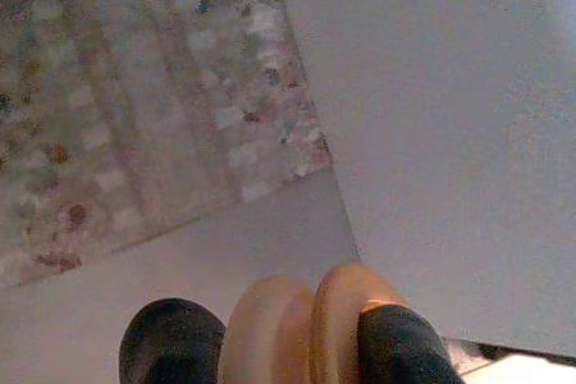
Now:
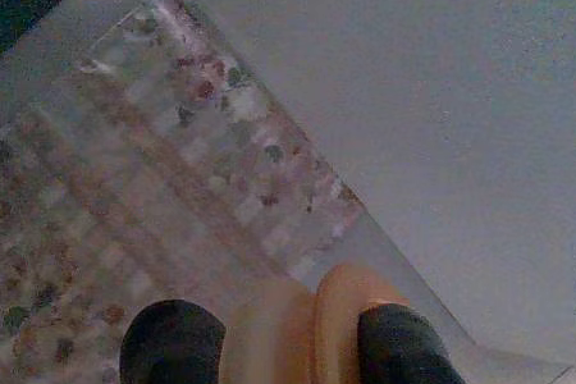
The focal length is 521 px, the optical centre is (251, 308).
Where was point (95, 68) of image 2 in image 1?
out of view
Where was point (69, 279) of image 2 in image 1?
[26, 99]
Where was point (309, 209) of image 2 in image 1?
[283, 141]
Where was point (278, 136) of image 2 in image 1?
[282, 64]
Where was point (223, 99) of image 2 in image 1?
[247, 7]
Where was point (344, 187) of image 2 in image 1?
[322, 137]
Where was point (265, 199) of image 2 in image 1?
[248, 114]
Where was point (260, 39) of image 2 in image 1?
out of view
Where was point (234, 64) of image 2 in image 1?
out of view
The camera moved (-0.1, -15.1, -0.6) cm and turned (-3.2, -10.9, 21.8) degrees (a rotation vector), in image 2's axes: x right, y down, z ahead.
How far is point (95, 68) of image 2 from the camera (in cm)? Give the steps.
Same point in image 1: out of view, so can't triangulate
Estimated depth ≈ 63.3 cm
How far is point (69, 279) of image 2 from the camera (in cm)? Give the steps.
Same point in image 1: (26, 99)
Lens distortion: small
Corrected for the turn = (26, 99) rotated by (3.2, 10.9, -21.8) degrees = (69, 158)
Parallax in y = 158 − 279 = -121 px
Pixels from centre = 158 − 308 = -150 px
Depth = (focal length × move down − pixels from centre × move ahead) / parallax = (521 × (-15.1) − (-150) × (-0.6)) / (-121) = (-7867.1 − 90) / (-121) = -7957.1 / (-121) = 65.8 cm
